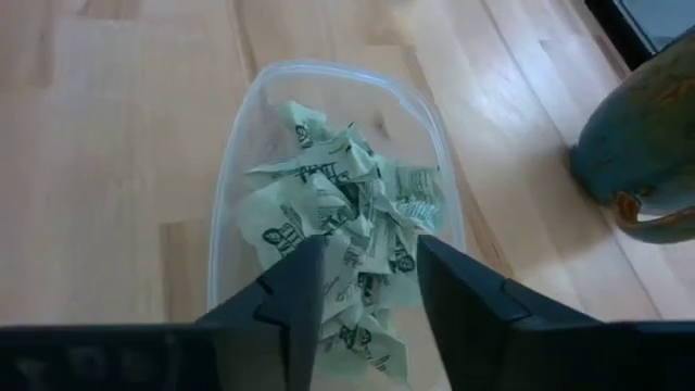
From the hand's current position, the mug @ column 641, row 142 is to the right.
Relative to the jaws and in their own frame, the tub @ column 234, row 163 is 2.7 in left, 0.3 in up and 3.2 in forward.
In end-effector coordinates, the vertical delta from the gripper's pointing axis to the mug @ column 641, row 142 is 0.6 in up.
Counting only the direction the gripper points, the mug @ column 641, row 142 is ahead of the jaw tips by 3.8 in.
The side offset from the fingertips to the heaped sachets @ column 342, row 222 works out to 0.5 in left.
